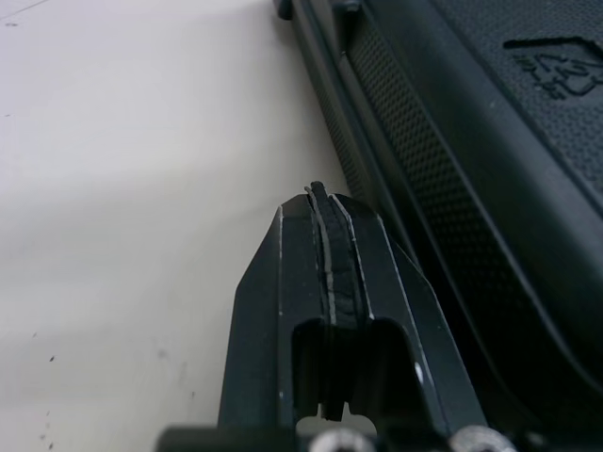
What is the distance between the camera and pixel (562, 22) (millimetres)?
86
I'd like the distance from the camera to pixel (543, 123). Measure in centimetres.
6.5
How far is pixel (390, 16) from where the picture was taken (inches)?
3.4
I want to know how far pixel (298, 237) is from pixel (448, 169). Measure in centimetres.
3.0
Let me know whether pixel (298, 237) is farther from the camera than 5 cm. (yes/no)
yes
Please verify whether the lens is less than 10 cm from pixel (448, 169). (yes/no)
yes
